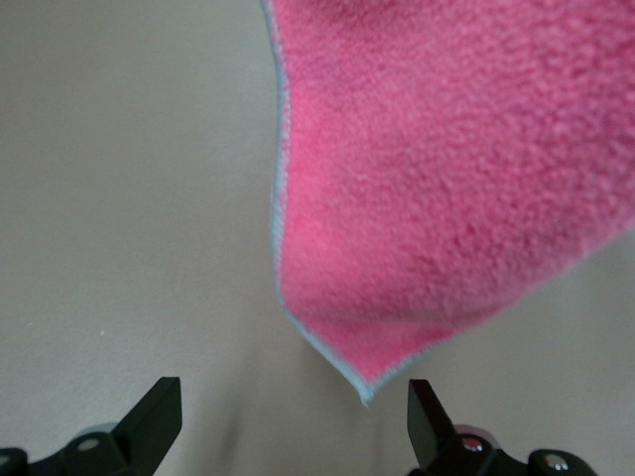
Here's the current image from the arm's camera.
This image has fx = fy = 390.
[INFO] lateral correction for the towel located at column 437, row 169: Right.
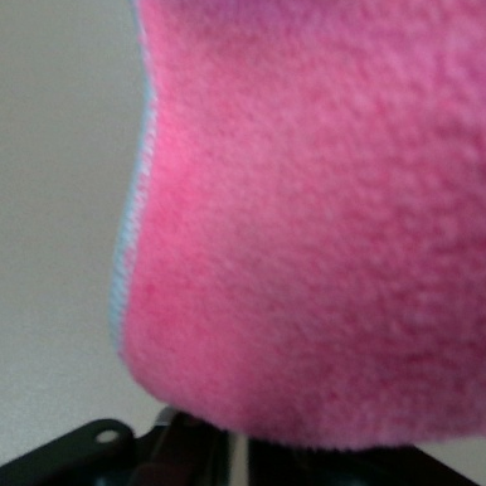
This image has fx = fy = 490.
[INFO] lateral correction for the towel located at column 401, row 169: Right.
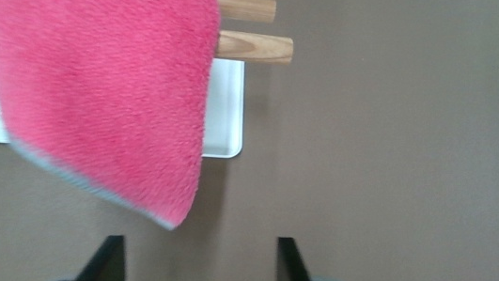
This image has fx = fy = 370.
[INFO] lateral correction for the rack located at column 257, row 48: Right.
